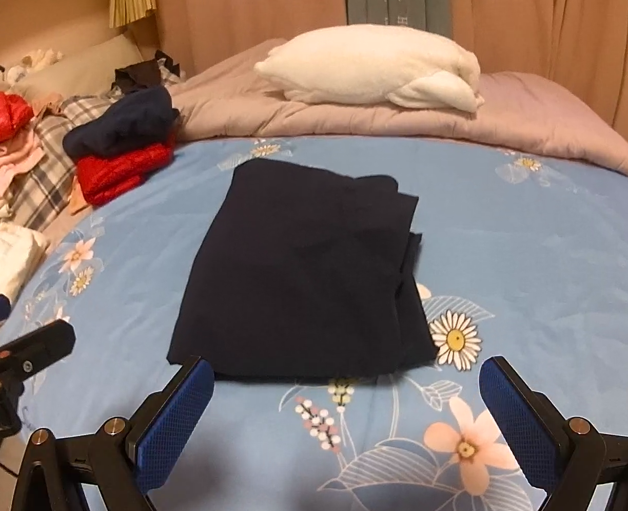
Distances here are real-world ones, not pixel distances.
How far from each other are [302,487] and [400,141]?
55.8 centimetres

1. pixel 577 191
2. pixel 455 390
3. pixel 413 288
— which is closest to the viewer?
pixel 455 390

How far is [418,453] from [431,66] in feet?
1.95

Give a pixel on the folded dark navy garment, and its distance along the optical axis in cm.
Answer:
[299,275], 26.0 cm

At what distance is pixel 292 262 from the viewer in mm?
270

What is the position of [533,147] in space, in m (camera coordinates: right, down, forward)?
(0.418, -0.217, 0.475)

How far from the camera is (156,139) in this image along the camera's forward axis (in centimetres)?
55.9

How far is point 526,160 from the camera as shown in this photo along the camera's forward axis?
1.530 feet

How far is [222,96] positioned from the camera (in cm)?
68.4

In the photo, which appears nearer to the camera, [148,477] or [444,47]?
[148,477]

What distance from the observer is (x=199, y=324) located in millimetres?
233

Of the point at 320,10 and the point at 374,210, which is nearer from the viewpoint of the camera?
the point at 374,210

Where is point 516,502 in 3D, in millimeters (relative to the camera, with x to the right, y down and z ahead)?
(133, 170, 130)

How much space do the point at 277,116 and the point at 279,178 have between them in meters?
0.32

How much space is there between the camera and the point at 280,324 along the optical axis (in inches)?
9.08

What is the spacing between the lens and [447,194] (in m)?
0.40

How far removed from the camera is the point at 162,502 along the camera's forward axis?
162mm

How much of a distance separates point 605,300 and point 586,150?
40.2cm
